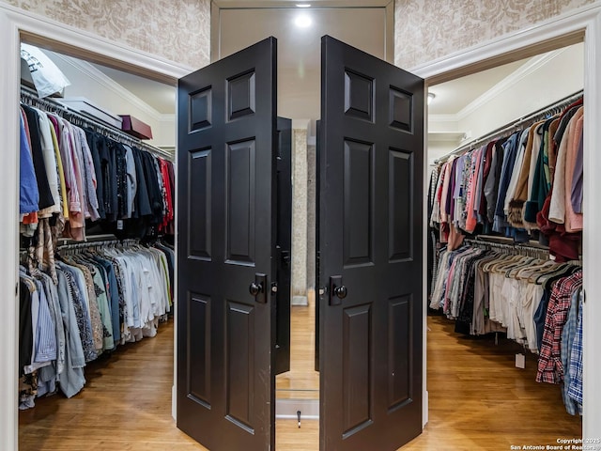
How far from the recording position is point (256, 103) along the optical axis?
154 centimetres

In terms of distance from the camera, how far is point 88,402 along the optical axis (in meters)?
2.25

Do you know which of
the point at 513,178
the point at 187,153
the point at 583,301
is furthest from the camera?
the point at 513,178

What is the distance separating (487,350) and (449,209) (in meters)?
1.39

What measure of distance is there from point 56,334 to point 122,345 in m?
1.24

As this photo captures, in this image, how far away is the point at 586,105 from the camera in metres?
1.45

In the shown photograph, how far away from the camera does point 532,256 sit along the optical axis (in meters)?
2.97

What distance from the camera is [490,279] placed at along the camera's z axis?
300 centimetres

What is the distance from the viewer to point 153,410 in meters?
2.17

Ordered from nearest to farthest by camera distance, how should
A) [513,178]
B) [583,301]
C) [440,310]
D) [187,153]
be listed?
1. [583,301]
2. [187,153]
3. [513,178]
4. [440,310]

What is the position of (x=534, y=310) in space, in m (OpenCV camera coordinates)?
(1.64, 0.60, 2.37)

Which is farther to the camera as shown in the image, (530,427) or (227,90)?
(530,427)

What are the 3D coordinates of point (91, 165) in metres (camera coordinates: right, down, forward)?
(-1.45, -0.41, 2.35)

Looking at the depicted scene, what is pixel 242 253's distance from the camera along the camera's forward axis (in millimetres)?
1601

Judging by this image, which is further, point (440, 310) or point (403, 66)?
point (440, 310)

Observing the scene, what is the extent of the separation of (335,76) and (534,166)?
1418mm

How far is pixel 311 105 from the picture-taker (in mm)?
2008

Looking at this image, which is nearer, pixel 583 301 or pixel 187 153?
pixel 583 301

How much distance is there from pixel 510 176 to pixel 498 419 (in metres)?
1.60

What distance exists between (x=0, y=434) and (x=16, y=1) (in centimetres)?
185

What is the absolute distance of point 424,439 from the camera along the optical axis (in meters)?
1.90

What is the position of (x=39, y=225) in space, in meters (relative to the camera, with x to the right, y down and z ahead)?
(-1.53, 0.00, 1.99)

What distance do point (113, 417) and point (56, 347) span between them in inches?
21.8
